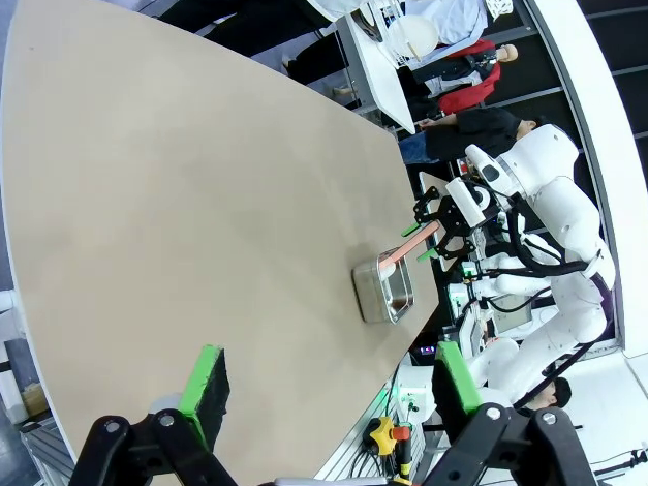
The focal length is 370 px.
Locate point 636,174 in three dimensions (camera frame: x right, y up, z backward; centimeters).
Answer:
(376.2, 84.7, -335.7)

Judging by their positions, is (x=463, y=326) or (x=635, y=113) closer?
(x=463, y=326)

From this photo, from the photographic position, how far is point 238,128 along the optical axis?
0.47 meters

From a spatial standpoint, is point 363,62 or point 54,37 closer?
point 54,37

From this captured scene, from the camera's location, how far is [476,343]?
2438 millimetres

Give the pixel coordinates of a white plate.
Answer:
[414, 37]

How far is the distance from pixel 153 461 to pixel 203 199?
0.32 meters

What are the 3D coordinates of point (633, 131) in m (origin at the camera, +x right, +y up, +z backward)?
(3.752, 1.370, -3.310)

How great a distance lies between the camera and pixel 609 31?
3229 mm

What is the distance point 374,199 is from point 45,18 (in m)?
0.75

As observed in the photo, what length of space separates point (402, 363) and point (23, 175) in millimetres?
1156

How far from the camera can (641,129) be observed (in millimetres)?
3231

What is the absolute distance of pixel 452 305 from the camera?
2056 mm

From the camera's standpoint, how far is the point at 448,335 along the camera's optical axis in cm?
208.4

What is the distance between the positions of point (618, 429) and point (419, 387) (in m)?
3.27

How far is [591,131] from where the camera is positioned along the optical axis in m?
3.63

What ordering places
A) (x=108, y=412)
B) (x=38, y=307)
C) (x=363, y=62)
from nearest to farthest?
(x=38, y=307), (x=108, y=412), (x=363, y=62)

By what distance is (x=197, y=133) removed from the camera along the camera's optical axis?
0.40 meters
